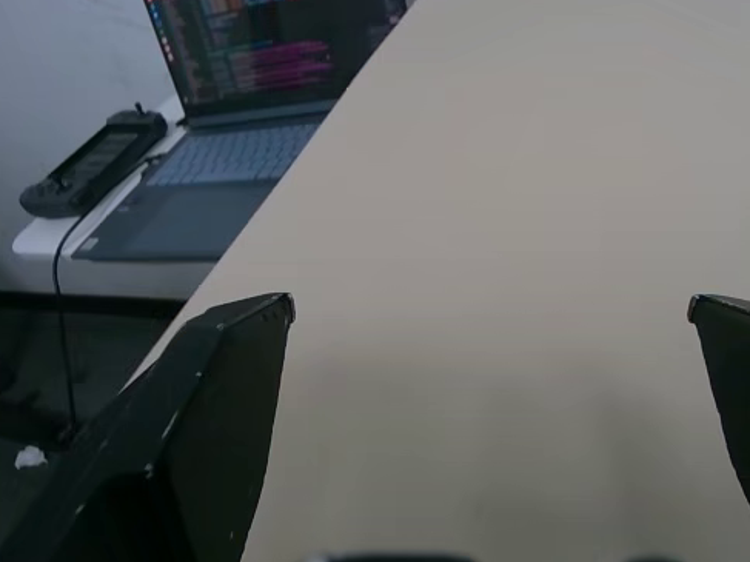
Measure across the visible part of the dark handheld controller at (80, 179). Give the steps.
Physical size ≈ 21.0 cm
Edge pixels: (38, 216), (157, 114)
Size in pixels = √((157 − 38)² + (216 − 114)²) = 157 px
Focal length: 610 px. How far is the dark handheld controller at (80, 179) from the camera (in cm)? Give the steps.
Depth = focal length × physical size / size in pixels = 610 × 21.0 / 157 = 81.6 cm
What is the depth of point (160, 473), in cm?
5.9
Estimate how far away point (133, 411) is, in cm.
6.3
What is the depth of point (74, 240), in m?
0.75
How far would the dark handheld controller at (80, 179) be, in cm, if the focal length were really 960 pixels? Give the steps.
Depth = focal length × physical size / size in pixels = 960 × 21.0 / 157 = 128.4 cm
